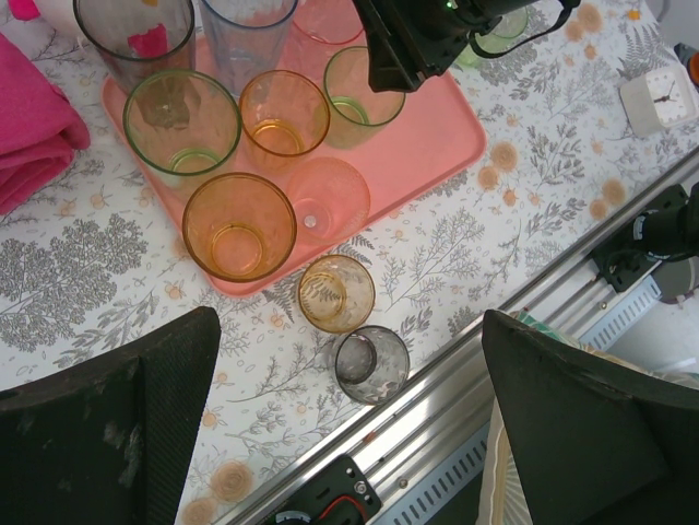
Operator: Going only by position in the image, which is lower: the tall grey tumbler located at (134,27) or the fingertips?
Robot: the fingertips
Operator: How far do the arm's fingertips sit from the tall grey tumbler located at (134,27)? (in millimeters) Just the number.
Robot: 396
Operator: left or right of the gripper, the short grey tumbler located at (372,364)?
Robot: right
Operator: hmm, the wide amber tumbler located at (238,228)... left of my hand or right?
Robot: left
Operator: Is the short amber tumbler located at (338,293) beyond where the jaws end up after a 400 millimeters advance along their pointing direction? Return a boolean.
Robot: false
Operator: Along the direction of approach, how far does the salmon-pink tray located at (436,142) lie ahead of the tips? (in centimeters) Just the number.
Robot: 37.5
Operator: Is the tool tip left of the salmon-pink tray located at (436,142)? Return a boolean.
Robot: true
